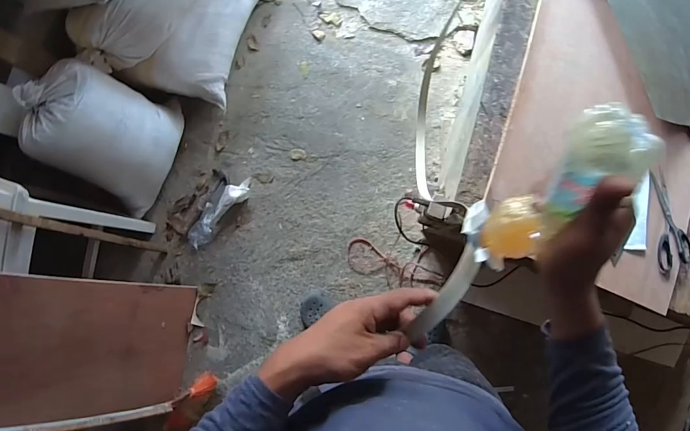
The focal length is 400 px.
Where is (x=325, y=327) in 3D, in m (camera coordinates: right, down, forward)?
(-0.019, 0.103, 0.360)

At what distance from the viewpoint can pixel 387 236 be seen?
4.654 ft

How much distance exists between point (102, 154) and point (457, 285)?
1.165 metres

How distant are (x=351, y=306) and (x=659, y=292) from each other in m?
0.604

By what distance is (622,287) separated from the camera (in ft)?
1.853

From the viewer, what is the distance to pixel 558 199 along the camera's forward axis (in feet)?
0.845

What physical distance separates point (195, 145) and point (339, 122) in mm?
579

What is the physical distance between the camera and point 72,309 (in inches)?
37.62

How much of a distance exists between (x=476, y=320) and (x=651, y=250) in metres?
0.861

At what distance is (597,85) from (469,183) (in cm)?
32.3

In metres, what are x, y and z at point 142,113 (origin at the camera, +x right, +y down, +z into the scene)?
(-0.711, -0.370, 1.245)

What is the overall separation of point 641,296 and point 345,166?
1.083 m

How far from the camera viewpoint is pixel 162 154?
54.41 inches

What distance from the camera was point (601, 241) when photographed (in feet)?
0.801

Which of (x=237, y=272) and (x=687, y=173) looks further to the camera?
(x=237, y=272)

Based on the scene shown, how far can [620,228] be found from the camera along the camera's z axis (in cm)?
24.3

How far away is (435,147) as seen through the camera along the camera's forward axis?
4.633ft

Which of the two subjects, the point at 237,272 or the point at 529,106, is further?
the point at 237,272

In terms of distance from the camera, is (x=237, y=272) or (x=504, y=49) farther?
(x=237, y=272)

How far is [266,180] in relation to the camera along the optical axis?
1.480m

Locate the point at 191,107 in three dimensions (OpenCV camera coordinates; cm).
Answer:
(-63.3, -45.4, 152.7)
